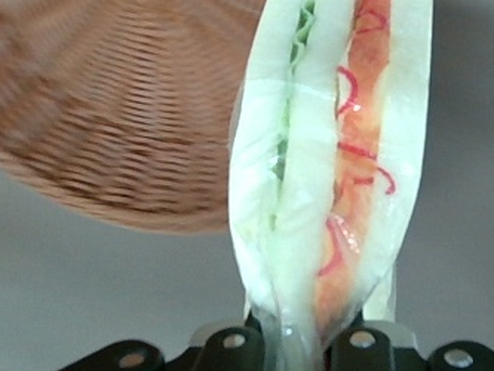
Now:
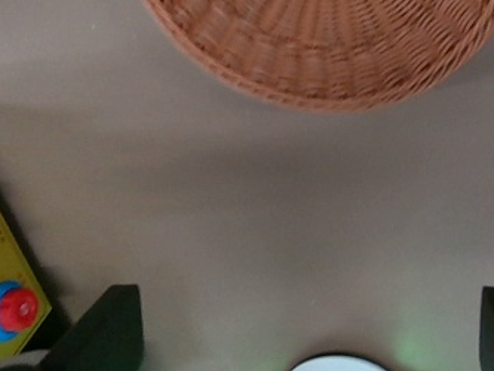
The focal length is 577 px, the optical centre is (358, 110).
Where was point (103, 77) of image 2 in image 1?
out of view
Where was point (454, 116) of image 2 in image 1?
hidden
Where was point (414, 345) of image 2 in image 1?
out of view
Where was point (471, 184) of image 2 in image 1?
hidden
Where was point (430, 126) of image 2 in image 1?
hidden
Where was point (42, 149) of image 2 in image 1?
out of view
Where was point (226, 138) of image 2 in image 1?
out of view
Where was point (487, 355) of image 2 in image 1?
on the gripper
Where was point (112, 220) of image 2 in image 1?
out of view
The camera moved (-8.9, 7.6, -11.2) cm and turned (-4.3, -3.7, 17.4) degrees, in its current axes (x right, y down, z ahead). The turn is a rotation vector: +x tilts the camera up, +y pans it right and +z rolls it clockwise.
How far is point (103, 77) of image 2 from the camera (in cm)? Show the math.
Match in image 1: out of view, so can't triangulate
Depth ≈ 52.6 cm
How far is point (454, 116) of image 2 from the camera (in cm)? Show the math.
Match in image 1: hidden, so can't triangulate
Depth ≈ 51.1 cm
